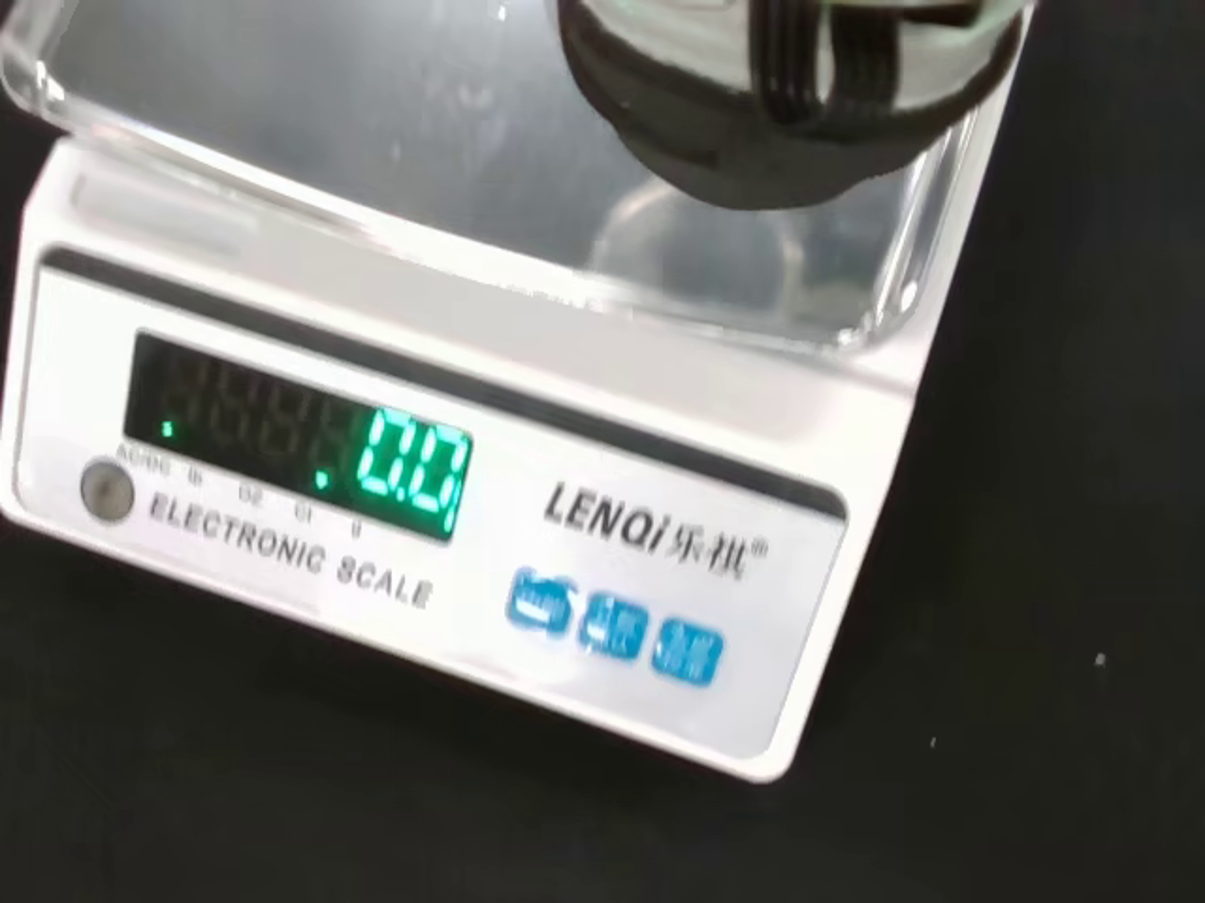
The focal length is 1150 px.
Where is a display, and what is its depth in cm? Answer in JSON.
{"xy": [386, 465], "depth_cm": 23.7}
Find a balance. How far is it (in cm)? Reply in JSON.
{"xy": [454, 333], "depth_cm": 22.7}
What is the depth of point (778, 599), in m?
0.227
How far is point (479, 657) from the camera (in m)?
0.244
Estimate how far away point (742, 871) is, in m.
0.256
